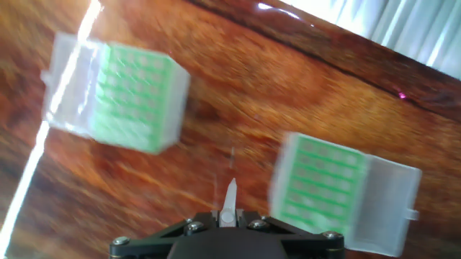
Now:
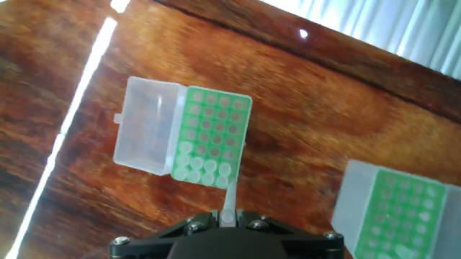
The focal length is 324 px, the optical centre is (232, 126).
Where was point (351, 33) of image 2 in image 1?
[293, 2]
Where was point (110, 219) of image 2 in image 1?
[52, 183]
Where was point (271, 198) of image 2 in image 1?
[209, 167]
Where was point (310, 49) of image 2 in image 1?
[250, 17]
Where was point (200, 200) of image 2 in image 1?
[141, 168]
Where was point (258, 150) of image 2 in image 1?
[198, 119]
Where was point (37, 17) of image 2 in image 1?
out of view
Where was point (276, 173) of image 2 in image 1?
[215, 142]
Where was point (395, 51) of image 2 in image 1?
[336, 21]
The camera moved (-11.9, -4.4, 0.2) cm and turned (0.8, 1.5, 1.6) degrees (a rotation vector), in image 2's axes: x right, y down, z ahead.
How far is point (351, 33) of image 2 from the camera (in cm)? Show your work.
Same point in image 1: (293, 2)
Lens distortion: small
Corrected for the turn = (293, 2) rotated by (-0.8, -1.5, -1.6) degrees = (281, 6)
Shift in x = 281 - 351 = -70 px
Pixels from centre = 281 - 232 = 49 px
Depth = (focal length · move right - pixels from centre · move ahead) / shift = (324 · (-11.9) - 49 · 0.2) / (-70) = (-3855.6 - 9.8) / (-70) = -3865.4 / (-70) = 55.2 cm
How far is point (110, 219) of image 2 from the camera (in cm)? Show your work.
Same point in image 1: (52, 183)
Lens distortion: small
Corrected for the turn = (52, 183) rotated by (-0.8, -1.5, -1.6) degrees = (42, 194)
Shift in x = 42 - 110 = -68 px
Pixels from centre = 42 - 232 = -190 px
Depth = (focal length · move right - pixels from centre · move ahead) / shift = (324 · (-11.9) - (-190) · 0.2) / (-68) = (-3855.6 - (-38)) / (-68) = -3817.6 / (-68) = 56.1 cm
